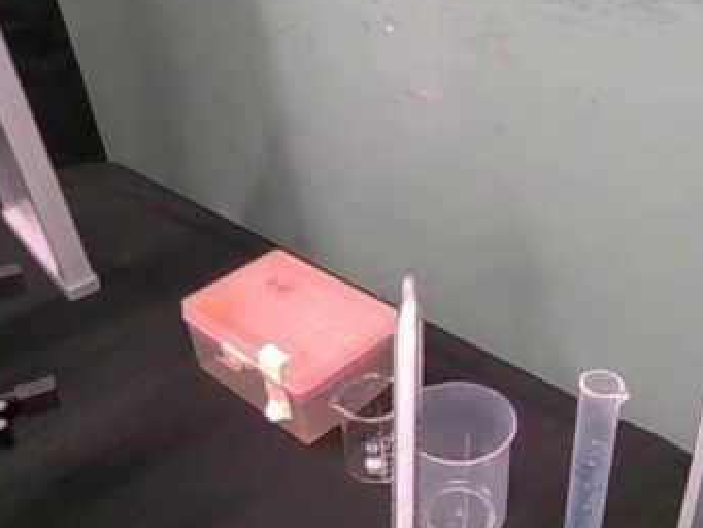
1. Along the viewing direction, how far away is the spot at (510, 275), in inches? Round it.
Approx. 35 in.
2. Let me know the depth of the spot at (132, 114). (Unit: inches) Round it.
Approx. 55 in.
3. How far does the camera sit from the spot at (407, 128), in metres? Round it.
Approx. 0.90 m.
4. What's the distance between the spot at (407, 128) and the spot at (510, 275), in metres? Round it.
Approx. 0.20 m.
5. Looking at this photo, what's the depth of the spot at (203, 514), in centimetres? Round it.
Approx. 44 cm.
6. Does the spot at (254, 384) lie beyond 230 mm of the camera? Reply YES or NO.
YES.
